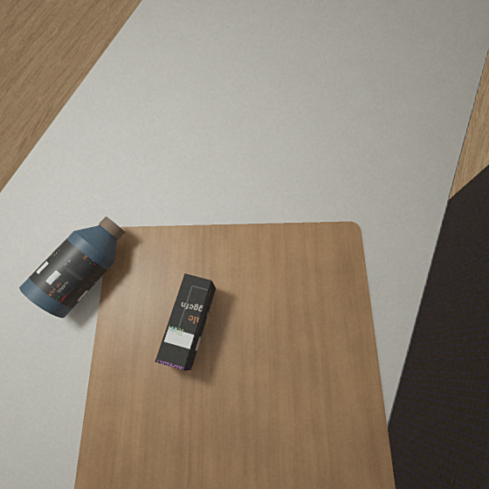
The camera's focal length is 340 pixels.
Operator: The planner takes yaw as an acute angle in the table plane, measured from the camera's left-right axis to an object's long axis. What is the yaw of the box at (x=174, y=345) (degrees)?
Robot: 75°
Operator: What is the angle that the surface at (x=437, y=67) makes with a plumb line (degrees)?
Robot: 90°
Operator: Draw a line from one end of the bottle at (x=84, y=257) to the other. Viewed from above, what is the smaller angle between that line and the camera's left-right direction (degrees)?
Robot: 53°
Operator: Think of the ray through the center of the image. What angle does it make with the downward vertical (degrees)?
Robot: 20°
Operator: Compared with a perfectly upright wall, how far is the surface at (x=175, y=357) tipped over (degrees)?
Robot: 90°
